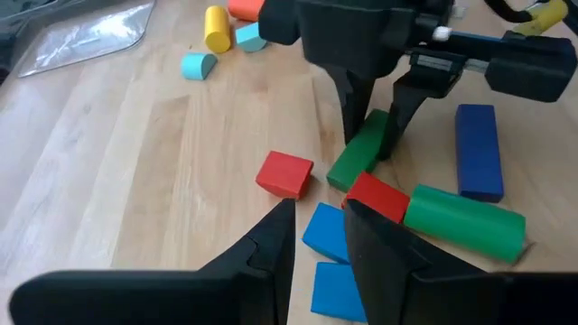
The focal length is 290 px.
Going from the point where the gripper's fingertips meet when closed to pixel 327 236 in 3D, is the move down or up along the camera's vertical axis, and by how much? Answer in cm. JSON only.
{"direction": "down", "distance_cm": 2.7}

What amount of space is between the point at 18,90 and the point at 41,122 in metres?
0.116

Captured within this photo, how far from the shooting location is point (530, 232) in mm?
182

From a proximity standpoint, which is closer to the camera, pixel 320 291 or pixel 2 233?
pixel 320 291

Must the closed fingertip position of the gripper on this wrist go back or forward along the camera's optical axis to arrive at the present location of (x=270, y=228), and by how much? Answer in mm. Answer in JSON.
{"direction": "back", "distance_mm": 30}

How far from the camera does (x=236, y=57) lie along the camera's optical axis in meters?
0.348

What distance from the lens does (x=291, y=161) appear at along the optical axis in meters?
0.228

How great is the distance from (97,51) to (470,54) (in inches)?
19.53

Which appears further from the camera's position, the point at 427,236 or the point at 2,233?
the point at 2,233

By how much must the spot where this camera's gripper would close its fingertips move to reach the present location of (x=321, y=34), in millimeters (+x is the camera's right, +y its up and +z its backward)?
(5, 82, -32)

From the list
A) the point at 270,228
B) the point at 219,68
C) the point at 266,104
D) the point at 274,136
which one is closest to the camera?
the point at 270,228

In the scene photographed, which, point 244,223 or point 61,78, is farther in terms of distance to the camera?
point 61,78

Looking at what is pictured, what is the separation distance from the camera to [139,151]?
303 millimetres

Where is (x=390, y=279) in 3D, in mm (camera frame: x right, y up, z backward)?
(23, -27, -68)

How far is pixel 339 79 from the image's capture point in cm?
20.5

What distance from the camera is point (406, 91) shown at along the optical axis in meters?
0.178

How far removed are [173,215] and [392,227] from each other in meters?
0.216

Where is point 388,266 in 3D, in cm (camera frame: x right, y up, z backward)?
(2.3, -2.4, -6.8)

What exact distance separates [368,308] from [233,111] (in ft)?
0.830

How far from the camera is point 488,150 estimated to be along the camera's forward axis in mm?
202

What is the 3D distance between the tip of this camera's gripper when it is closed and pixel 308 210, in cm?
11.6

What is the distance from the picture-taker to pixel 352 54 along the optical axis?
13.9cm

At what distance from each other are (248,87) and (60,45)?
39.3cm

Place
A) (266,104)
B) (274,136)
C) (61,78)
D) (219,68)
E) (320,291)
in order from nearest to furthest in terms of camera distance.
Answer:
(320,291), (274,136), (266,104), (219,68), (61,78)

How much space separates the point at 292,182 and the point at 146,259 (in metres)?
0.134

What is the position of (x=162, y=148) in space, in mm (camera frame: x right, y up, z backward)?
(-132, 17, -297)

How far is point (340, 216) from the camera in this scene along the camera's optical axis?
19.6 centimetres
